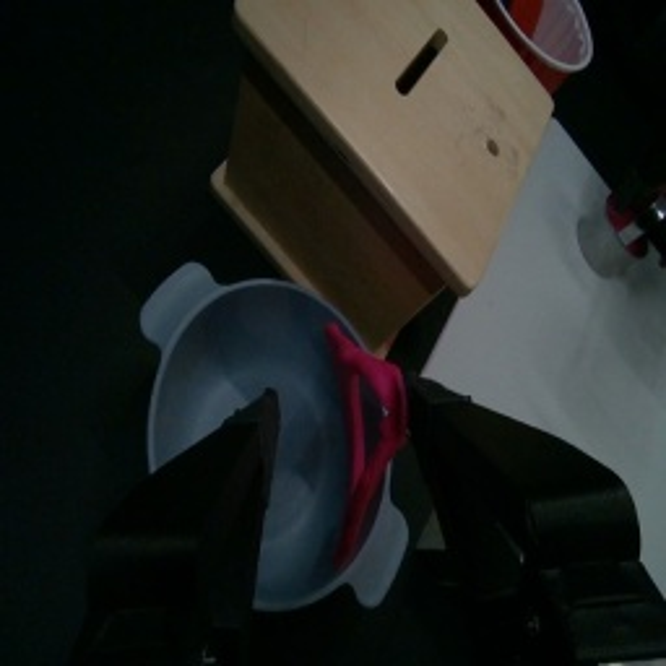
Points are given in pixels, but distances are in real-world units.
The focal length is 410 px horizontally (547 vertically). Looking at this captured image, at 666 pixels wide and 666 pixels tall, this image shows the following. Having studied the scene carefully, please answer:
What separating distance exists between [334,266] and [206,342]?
0.08 metres

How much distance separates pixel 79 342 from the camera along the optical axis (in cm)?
21.5

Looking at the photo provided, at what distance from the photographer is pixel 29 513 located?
7.40 inches

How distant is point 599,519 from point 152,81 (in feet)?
1.00

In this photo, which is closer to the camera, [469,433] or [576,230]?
[469,433]

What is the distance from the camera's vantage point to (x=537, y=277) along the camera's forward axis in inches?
14.23

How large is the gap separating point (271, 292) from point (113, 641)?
158mm

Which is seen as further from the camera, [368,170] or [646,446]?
[646,446]

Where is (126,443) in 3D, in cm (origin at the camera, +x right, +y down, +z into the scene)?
(-10.8, 4.3, 21.1)

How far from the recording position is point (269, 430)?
0.420 feet

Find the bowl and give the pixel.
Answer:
(308, 417)

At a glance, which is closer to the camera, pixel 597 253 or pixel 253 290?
pixel 253 290

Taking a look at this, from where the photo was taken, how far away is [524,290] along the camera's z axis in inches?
13.80

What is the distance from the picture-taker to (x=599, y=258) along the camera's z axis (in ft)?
1.27

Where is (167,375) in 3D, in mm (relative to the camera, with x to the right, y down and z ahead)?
(-74, 14, 181)

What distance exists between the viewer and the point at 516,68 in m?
0.25

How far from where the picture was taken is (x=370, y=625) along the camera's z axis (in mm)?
230

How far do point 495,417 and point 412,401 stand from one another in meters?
0.04
